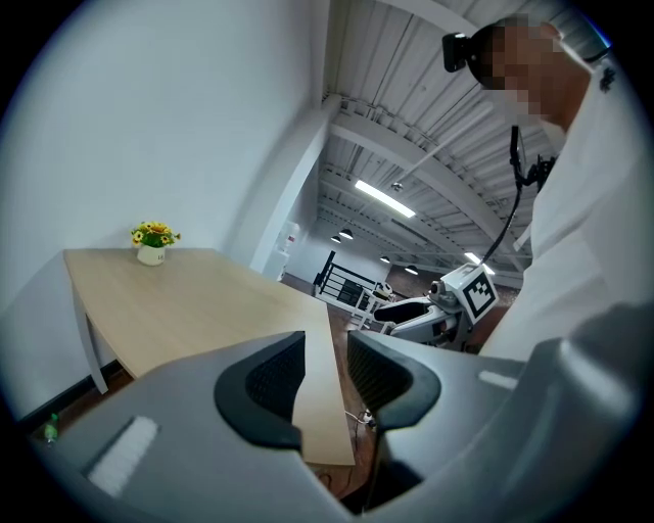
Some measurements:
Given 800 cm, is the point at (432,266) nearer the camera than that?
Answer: yes
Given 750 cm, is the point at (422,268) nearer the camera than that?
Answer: yes
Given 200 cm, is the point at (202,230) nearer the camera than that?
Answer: yes
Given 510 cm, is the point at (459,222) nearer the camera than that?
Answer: yes
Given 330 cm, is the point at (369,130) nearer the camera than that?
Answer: yes
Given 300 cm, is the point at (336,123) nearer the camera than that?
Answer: yes
